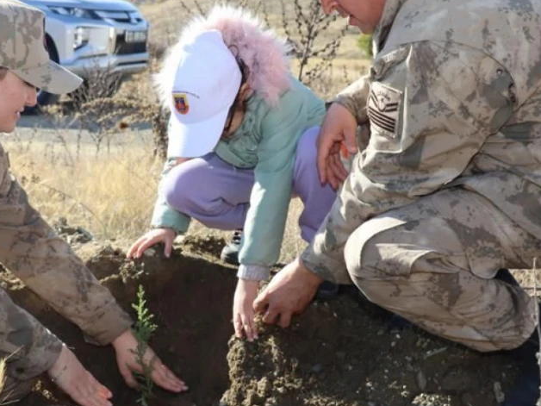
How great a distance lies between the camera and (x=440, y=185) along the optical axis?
2.99 m

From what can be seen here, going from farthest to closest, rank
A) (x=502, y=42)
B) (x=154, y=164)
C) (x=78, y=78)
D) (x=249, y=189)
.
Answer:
1. (x=154, y=164)
2. (x=249, y=189)
3. (x=78, y=78)
4. (x=502, y=42)

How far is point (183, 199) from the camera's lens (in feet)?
12.9

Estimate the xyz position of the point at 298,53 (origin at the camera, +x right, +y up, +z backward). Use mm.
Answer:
(152, 815, -5858)

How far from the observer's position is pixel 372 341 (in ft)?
11.3

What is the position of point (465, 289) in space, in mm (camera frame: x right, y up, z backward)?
(540, -239, -2998)

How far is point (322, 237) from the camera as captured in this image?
125 inches

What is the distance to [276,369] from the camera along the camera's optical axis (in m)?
3.40

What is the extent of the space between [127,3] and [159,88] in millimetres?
8444

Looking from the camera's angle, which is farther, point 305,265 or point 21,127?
point 21,127

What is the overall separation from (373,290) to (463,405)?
45 centimetres

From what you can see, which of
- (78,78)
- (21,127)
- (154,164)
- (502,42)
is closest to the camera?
(502,42)

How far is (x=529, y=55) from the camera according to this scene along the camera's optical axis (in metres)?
2.85

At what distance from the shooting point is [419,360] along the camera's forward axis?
3.28m

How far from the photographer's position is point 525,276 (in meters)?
4.50

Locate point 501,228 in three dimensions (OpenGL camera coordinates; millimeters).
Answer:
(643, -72, -3019)

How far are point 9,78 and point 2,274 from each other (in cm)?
102

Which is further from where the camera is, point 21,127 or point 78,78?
point 21,127

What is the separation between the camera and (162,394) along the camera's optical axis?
143 inches

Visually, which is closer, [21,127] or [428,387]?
[428,387]

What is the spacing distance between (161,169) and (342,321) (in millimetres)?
3046

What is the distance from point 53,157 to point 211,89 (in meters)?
3.80

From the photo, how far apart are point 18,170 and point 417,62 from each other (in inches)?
154
